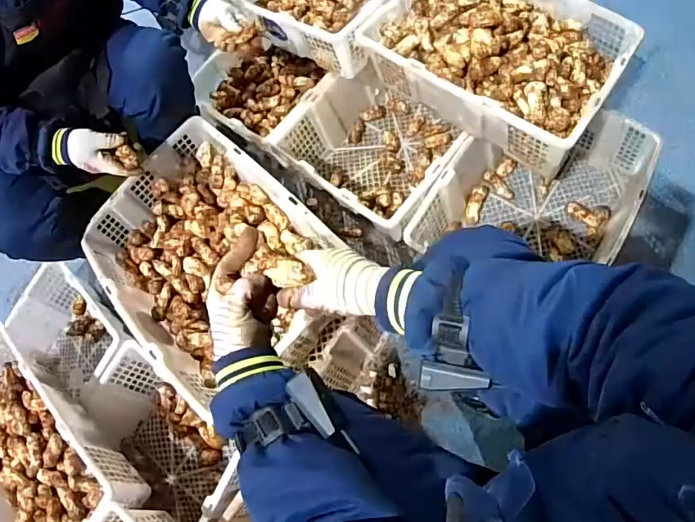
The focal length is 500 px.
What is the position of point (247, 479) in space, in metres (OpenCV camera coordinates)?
(-0.102, 0.211, 0.446)

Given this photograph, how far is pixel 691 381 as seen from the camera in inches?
8.76

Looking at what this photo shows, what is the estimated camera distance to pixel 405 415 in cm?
97.2

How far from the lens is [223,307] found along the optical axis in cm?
51.9

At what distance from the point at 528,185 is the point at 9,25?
1.114 meters

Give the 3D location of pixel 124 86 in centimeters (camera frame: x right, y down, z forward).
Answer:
(-44.4, -31.1, 85.9)

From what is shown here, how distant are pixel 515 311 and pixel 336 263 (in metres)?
0.215

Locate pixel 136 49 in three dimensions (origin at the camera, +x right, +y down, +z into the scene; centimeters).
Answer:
(-42.0, -37.5, 83.5)

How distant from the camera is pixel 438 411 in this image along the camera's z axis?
969 mm

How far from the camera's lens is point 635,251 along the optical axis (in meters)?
0.977

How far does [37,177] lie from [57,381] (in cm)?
41.9

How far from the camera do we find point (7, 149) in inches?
28.76

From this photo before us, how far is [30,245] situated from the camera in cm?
81.3

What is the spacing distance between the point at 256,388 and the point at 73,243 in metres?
0.620

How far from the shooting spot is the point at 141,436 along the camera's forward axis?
1.088 metres

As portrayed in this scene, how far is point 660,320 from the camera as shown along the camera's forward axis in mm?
288

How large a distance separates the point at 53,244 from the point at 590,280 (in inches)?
35.62
